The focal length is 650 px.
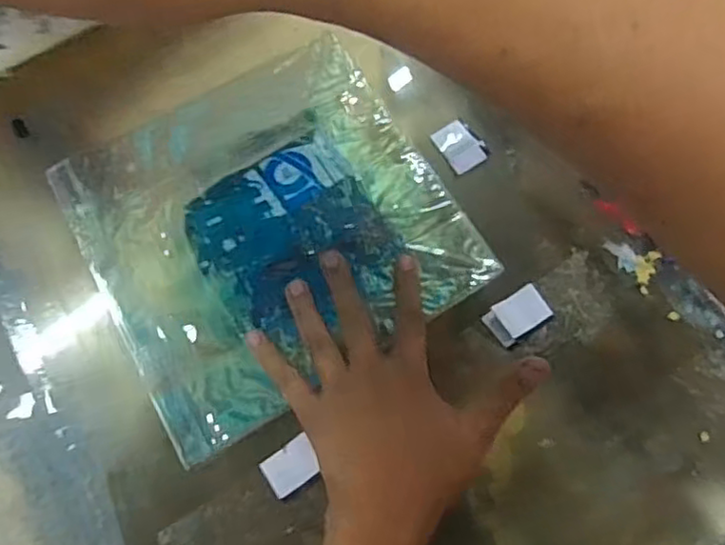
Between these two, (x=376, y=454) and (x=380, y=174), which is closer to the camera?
(x=376, y=454)

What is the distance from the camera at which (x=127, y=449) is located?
0.44 m

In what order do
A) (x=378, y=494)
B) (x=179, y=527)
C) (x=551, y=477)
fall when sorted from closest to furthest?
1. (x=378, y=494)
2. (x=179, y=527)
3. (x=551, y=477)

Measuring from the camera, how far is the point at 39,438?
1.477 ft

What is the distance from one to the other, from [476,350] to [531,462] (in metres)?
0.15

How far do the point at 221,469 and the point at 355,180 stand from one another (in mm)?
222

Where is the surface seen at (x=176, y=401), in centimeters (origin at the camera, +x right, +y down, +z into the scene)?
(-12.2, 8.5, 44.0)

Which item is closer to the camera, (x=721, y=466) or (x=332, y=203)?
(x=721, y=466)

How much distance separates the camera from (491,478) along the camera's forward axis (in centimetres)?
55.5

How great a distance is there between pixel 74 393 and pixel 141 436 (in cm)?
5.9

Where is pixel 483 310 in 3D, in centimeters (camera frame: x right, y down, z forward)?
(8.5, 2.6, 45.0)

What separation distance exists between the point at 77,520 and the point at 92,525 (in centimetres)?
1.0

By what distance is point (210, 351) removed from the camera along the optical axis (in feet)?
1.49

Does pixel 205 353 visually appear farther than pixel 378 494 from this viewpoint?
Yes

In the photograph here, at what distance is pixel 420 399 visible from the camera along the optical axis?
0.40m

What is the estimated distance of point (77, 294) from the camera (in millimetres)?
471

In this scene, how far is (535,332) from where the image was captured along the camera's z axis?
1.448 feet

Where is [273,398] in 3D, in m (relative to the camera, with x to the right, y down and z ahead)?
(-0.059, 0.085, 0.445)

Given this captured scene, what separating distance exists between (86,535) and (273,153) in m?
0.29

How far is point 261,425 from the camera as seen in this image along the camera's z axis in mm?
440

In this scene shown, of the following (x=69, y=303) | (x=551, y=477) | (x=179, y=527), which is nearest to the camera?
(x=179, y=527)

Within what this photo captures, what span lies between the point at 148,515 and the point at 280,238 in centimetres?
20.2

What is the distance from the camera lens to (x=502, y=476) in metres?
0.55
